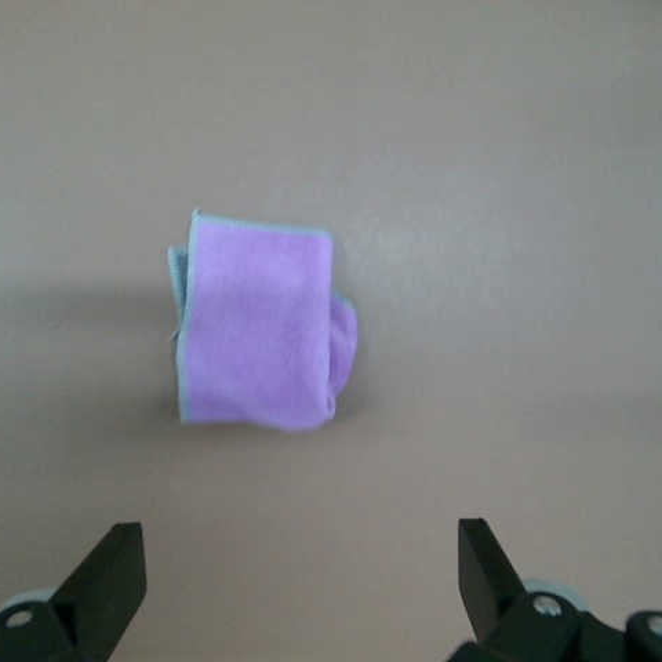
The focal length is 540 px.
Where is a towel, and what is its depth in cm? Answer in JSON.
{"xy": [266, 337], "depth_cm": 40.3}
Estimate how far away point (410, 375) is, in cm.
42.1
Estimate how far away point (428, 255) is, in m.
0.416
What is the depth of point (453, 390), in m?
0.424
